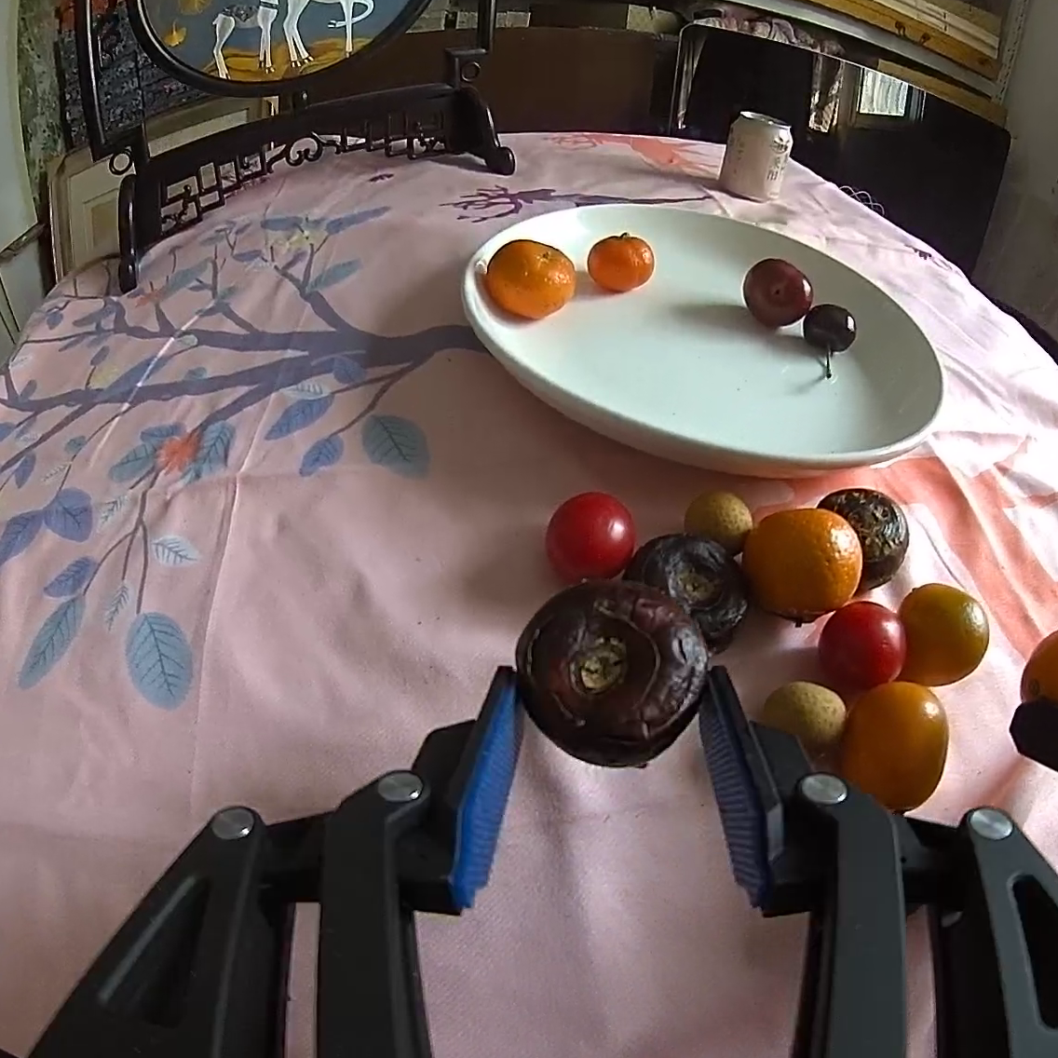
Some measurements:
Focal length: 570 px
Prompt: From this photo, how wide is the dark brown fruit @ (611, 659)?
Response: Approx. 3.8 cm

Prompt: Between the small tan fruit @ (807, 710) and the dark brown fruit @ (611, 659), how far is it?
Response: Approx. 7.2 cm

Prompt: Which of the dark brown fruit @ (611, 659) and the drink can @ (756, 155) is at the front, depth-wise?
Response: The dark brown fruit

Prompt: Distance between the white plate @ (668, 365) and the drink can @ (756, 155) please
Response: Approx. 36.8 cm

